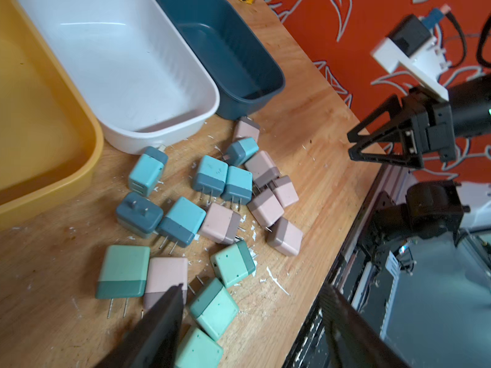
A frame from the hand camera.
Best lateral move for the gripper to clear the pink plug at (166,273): right.
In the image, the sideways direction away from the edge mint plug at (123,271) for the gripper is right.
